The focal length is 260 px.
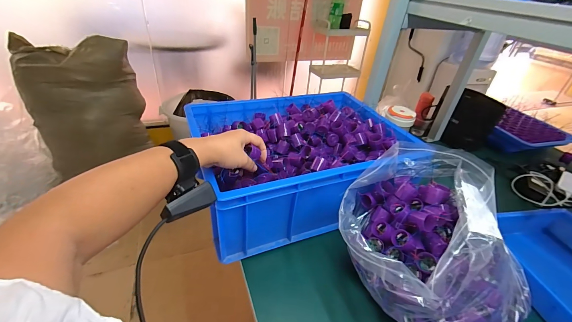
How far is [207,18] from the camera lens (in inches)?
78.91

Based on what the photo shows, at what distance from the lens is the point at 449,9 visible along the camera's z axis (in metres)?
0.58

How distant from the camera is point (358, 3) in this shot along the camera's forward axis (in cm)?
211.7

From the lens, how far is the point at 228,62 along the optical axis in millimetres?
2216

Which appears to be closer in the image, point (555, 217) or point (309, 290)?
point (309, 290)

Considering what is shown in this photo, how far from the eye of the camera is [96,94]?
1.41 meters

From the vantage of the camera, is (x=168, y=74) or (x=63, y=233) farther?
(x=168, y=74)

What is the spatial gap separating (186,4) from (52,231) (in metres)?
2.10

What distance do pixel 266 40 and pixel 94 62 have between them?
115.1cm

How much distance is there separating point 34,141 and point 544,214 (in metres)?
2.23

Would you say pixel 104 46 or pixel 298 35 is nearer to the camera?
pixel 104 46

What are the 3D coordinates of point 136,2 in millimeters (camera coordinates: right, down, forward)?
(-937, -995, 1653)

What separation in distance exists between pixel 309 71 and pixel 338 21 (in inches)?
16.44

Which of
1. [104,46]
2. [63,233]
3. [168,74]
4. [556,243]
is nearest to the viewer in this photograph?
[63,233]

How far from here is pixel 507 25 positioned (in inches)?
20.20

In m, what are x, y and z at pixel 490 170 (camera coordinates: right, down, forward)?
(0.328, 0.015, 0.421)

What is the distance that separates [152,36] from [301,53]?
3.551ft

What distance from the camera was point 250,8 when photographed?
6.174 feet

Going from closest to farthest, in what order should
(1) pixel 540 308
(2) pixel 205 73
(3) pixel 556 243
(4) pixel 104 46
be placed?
(1) pixel 540 308
(3) pixel 556 243
(4) pixel 104 46
(2) pixel 205 73

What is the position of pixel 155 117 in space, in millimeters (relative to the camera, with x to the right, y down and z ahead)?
(-990, -334, 1999)

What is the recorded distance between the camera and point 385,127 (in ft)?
2.14

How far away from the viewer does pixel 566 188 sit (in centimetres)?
78.8

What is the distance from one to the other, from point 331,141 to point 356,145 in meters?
0.06
